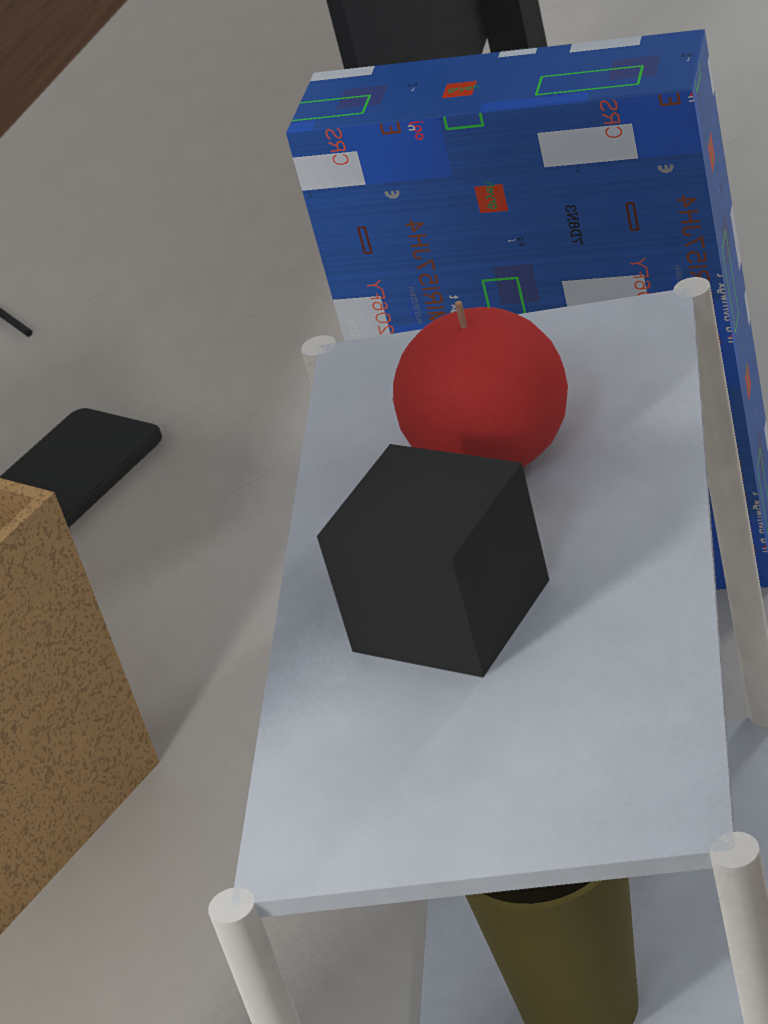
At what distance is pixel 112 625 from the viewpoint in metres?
1.241

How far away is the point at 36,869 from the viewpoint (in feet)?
3.560

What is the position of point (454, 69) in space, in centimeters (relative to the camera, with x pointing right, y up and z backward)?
(3.2, 20.0, -104.6)

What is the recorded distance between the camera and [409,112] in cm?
102.3

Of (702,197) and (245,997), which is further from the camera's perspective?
(702,197)

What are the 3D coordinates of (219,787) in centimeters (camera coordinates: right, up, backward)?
(-7.9, -13.3, -112.0)

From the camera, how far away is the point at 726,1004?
0.938 m

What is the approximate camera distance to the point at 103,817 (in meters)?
1.117

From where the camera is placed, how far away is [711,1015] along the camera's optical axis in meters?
0.935

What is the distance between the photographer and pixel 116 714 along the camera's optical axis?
1110mm

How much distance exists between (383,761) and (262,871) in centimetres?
5.6

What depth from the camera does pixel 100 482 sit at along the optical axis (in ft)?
4.387

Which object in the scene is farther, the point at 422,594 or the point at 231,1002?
the point at 231,1002

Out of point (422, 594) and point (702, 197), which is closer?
point (422, 594)

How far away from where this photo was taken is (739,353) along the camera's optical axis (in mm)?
1074

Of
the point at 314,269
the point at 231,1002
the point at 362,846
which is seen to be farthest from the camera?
the point at 314,269

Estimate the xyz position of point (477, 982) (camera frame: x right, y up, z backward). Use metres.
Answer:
(0.039, -0.198, -0.977)

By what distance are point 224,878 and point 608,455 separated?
1.081 feet

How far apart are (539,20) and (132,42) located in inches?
17.64

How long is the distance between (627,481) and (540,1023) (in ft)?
0.773

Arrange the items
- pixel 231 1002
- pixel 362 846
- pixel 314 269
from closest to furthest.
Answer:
pixel 362 846 → pixel 231 1002 → pixel 314 269

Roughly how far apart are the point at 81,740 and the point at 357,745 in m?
0.365

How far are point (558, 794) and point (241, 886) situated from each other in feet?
0.335
